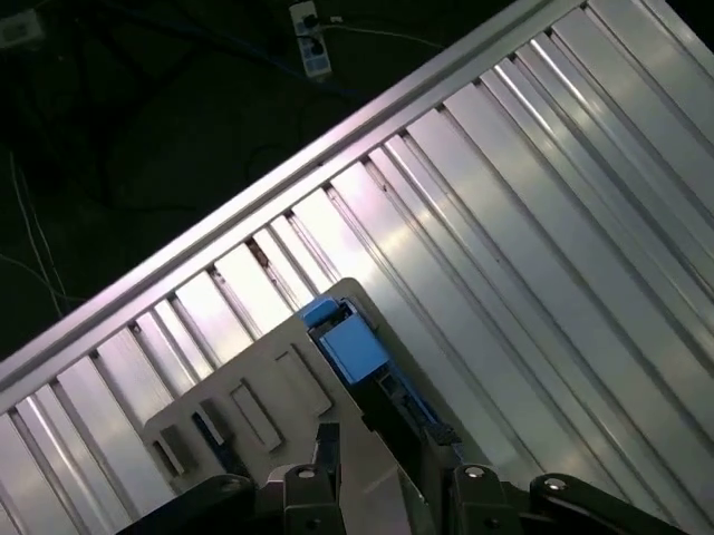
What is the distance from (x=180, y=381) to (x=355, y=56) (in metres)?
1.16

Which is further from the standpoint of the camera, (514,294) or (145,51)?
(145,51)

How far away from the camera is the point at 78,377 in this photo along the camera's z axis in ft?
1.19

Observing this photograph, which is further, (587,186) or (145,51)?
(145,51)

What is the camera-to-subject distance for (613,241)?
1.193ft

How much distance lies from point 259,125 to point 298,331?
1029 millimetres

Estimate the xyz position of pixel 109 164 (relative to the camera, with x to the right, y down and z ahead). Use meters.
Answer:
(-0.695, -0.308, 1.249)

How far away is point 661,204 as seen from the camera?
365 millimetres

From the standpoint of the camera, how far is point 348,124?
1.251ft

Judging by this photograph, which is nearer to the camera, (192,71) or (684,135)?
(684,135)

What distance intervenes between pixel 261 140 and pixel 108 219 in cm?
48.2

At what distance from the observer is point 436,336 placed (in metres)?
0.36

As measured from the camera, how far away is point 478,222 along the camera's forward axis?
370 millimetres

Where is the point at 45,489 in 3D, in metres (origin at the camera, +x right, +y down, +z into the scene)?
(-0.249, 0.175, 0.353)

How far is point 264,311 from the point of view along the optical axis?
0.36 metres

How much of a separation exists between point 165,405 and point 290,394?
10.6 cm

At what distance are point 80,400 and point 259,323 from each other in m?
0.16

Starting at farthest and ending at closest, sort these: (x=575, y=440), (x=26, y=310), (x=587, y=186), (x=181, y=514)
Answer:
(x=26, y=310) > (x=587, y=186) > (x=575, y=440) > (x=181, y=514)

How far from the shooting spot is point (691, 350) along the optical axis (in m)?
0.35

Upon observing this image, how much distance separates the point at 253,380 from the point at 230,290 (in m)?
0.08

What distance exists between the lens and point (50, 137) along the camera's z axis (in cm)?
126.1

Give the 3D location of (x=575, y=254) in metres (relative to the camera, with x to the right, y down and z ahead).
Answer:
(0.182, -0.015, 0.362)

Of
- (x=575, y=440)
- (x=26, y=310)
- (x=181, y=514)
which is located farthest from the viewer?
(x=26, y=310)
